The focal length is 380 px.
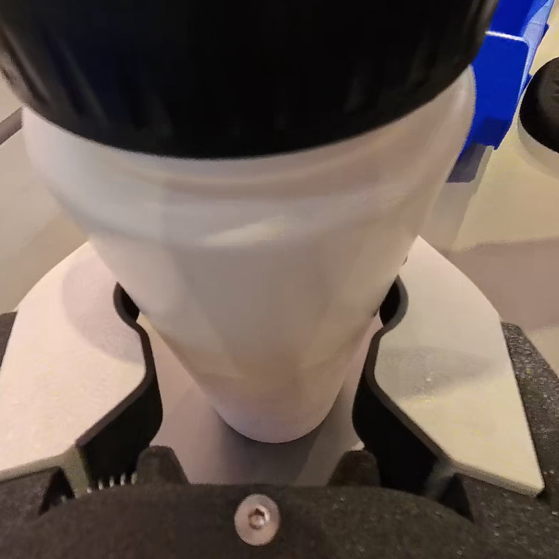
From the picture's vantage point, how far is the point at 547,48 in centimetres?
36.9

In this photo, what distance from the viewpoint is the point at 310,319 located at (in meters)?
0.07

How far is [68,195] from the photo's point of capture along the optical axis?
52 millimetres

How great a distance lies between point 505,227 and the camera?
267 millimetres

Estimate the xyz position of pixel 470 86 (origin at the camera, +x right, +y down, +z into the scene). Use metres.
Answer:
(0.029, -0.030, 0.058)

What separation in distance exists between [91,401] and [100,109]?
0.172 ft

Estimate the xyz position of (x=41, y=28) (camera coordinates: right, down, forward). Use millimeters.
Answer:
(-21, -22, 31)

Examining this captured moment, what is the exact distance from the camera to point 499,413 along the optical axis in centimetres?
7.1

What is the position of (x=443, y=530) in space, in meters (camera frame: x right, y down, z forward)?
(0.021, 0.031, 0.053)

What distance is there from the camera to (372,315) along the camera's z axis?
9.8cm

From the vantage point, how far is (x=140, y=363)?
0.07 metres

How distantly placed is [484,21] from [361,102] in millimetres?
19

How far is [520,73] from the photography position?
219 mm

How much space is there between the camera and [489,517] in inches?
2.28
